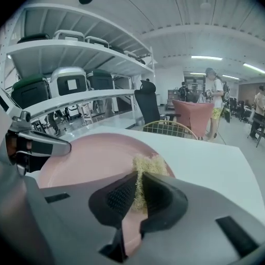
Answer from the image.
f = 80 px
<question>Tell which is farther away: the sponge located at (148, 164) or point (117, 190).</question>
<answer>The sponge located at (148, 164) is deeper.</answer>
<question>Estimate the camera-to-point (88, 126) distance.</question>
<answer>Looks like 42.6 inches.</answer>
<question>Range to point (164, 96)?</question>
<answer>Maybe 165.5 inches.</answer>
